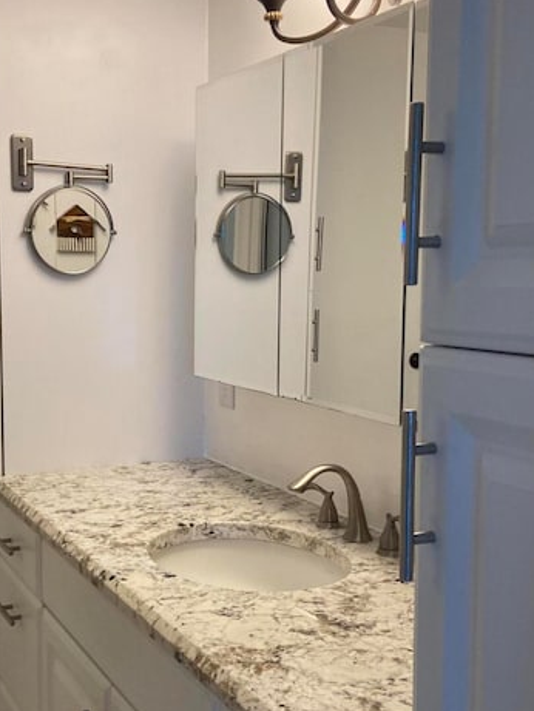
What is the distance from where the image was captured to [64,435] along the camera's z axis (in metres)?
2.44

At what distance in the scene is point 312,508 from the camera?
2113mm

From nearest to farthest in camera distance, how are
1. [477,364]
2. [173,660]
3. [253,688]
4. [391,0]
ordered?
[477,364] < [253,688] < [173,660] < [391,0]

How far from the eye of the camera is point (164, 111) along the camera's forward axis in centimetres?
249

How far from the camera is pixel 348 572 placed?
5.74ft

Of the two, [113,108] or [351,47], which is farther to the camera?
[113,108]

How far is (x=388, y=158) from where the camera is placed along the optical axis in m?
1.74

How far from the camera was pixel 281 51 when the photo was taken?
224 centimetres

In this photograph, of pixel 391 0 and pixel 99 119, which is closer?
pixel 391 0

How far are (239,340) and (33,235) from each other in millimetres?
587

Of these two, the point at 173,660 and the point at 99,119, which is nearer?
the point at 173,660

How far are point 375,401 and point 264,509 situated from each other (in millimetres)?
447

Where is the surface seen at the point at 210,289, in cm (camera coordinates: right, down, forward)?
(-14, -16, 237)

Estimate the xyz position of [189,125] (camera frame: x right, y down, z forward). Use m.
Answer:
(-0.21, -0.61, 2.53)

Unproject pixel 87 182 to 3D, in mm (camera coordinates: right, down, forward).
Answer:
(-457, -438, 2402)

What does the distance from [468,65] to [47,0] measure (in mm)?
1789

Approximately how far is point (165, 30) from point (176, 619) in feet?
5.36

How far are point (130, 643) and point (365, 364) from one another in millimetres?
669

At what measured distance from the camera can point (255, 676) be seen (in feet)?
4.01

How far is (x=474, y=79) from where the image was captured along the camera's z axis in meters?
0.79

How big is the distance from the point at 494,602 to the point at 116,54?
197 cm

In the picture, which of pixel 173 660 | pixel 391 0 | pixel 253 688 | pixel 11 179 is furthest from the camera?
pixel 11 179

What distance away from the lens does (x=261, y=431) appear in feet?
7.81
